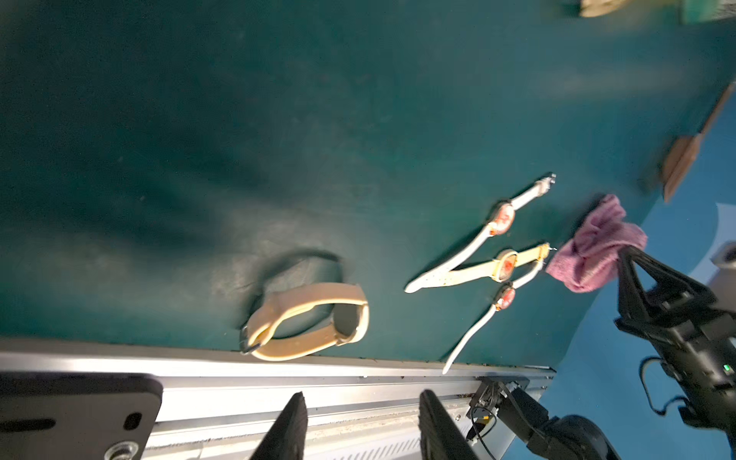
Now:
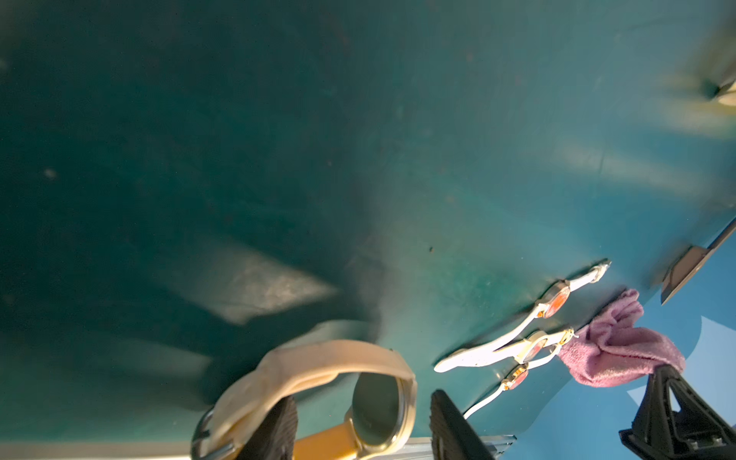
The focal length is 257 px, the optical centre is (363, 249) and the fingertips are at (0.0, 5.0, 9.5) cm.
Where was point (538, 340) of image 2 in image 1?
[505, 257]
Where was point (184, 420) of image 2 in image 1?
[230, 332]
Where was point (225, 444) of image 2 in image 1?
[258, 344]
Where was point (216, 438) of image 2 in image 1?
[251, 340]
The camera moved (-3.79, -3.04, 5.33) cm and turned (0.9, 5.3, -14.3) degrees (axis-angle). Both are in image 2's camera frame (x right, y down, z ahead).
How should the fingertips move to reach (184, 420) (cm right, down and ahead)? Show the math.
In image 1: (230, 332)
Lens distortion: small
Corrected for the turn = (230, 332) rotated by (-0.9, -5.3, 14.3) degrees = (179, 301)
Disparity in y = 301 - 420 = -119 px
Pixels from centre = 301 - 249 = 52 px
Depth = (focal length * move down - pixels from centre * move ahead) / disparity = (257 * (-3.04) - 52 * 5.33) / (-119) = (-781.28 - 277.16) / (-119) = -1058.44 / (-119) = 8.9 cm
Right of the camera ~ -6.2 cm
Down from the camera ~ 5.5 cm
Offset = (right, down, depth) - fingertips = (-6.2, 5.5, 8.9) - (0.0, 5.0, 9.5) = (-6.2, 0.5, -0.6) cm
If I closed now, would that point be between the fingertips? no
